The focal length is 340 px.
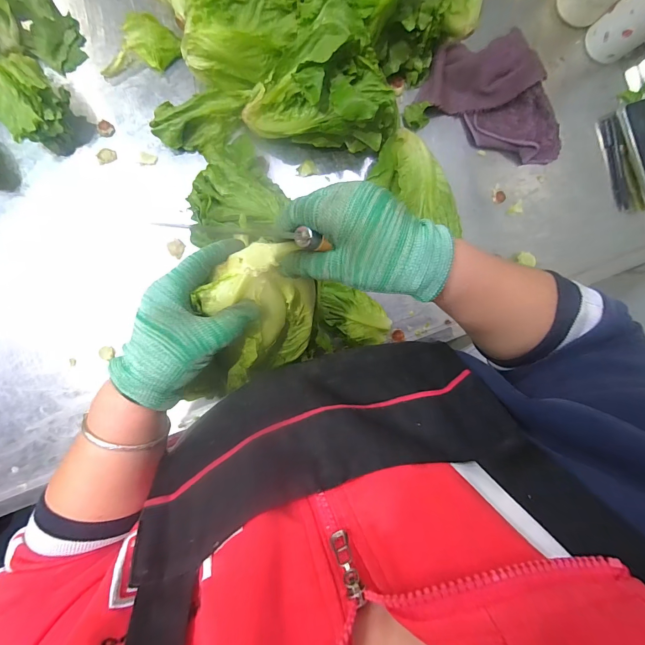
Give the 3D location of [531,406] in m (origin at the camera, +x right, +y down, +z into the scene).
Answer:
(0.124, 0.049, 0.206)

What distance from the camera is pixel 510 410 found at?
0.692 feet

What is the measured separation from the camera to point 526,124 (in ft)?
1.53

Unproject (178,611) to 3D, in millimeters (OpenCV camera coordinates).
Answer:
(-72, 143, 178)

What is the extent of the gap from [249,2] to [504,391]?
0.48 metres

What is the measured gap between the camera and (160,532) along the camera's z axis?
0.700 feet

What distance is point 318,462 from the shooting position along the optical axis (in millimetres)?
217

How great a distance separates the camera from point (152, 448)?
0.27 metres

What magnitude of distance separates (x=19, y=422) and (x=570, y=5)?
953 millimetres

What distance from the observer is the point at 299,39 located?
13.76 inches

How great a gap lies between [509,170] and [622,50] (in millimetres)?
236

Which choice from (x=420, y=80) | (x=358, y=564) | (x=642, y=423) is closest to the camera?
(x=358, y=564)

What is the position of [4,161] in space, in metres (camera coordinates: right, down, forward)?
(-0.394, -0.201, 0.403)

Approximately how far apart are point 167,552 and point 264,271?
179mm

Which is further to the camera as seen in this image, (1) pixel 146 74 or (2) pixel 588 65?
(2) pixel 588 65

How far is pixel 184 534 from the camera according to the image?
20.8 cm

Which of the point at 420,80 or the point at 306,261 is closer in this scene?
the point at 306,261

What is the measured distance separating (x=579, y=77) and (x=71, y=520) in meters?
0.82

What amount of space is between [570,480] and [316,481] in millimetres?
134

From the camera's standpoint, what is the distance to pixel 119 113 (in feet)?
1.37

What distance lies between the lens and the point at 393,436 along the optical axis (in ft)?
0.73

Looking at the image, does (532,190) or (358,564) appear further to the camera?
(532,190)

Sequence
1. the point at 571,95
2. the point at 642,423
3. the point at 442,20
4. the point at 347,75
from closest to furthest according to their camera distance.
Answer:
the point at 642,423, the point at 347,75, the point at 442,20, the point at 571,95
